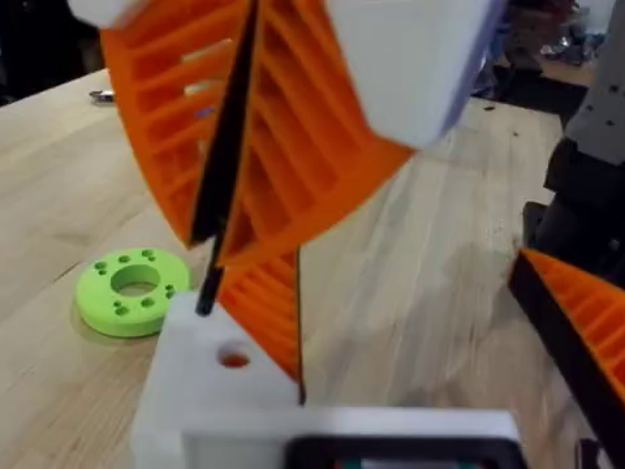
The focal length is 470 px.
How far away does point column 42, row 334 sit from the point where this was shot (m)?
0.340 m
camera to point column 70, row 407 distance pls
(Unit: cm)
29.8 cm
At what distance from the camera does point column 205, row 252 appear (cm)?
44.1 cm
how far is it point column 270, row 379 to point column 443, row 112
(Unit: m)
0.098 m
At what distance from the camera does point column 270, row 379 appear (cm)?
15.1 cm
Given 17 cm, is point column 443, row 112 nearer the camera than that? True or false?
true
